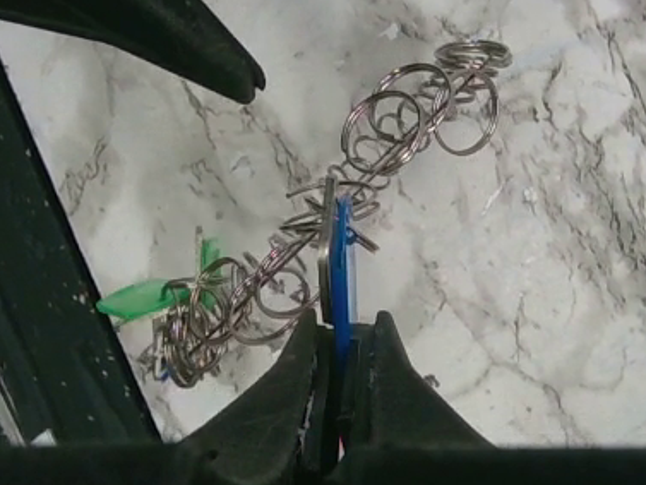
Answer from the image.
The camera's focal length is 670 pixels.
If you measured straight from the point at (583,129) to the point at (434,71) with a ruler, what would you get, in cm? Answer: 8
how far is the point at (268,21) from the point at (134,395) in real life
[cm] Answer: 20
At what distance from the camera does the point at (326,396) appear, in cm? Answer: 9
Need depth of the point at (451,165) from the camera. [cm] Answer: 31
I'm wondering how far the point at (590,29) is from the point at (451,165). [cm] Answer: 9
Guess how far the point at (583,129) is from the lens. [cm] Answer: 31
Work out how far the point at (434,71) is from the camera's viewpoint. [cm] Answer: 31
